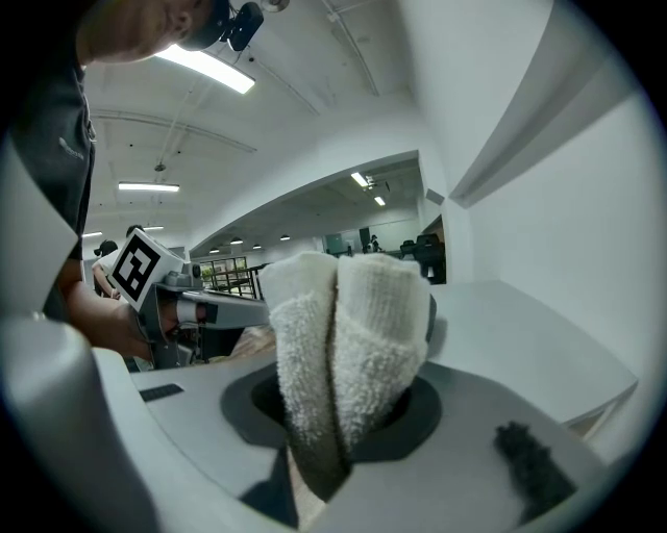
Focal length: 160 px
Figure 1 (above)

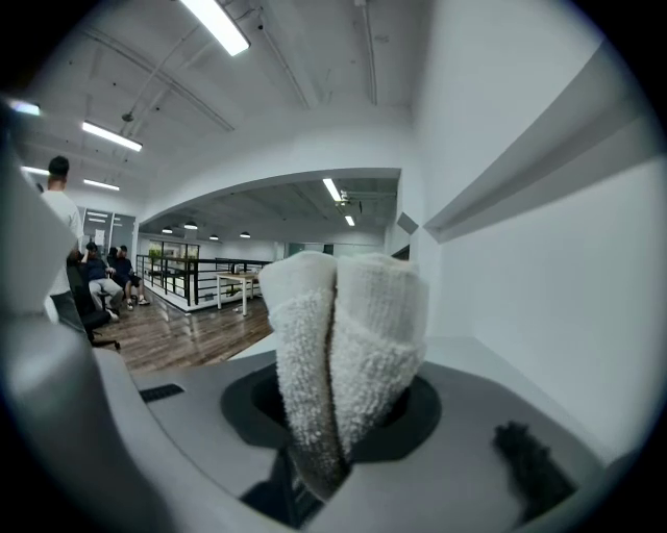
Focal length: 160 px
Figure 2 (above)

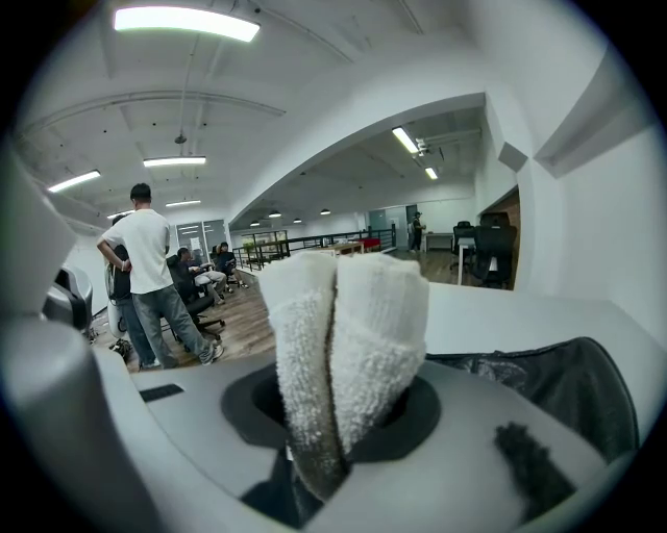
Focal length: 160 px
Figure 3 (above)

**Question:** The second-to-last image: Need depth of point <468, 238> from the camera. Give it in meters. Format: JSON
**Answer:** {"result_m": 0.78}

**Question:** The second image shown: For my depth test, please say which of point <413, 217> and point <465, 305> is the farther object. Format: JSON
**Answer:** {"result": "point <413, 217>"}

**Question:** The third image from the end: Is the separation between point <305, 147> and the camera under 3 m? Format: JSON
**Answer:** {"result": true}

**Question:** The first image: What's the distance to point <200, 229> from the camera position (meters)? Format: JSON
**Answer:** {"result_m": 4.14}

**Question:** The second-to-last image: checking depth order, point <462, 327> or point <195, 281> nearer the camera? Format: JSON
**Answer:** {"result": "point <462, 327>"}

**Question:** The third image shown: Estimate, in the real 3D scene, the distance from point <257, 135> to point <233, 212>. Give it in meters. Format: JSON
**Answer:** {"result_m": 3.09}

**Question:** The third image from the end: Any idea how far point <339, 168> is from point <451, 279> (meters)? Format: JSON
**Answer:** {"result_m": 1.94}

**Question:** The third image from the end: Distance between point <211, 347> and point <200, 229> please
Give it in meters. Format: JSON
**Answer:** {"result_m": 6.02}

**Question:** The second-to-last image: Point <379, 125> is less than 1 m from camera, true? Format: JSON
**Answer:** {"result": false}

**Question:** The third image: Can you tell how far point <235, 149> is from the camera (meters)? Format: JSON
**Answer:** {"result_m": 3.06}

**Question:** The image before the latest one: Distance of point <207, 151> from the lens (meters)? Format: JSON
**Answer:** {"result_m": 2.15}

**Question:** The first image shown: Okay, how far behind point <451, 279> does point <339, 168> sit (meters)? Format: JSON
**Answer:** {"result_m": 0.45}

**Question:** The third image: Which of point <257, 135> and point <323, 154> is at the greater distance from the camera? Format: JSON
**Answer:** {"result": "point <257, 135>"}

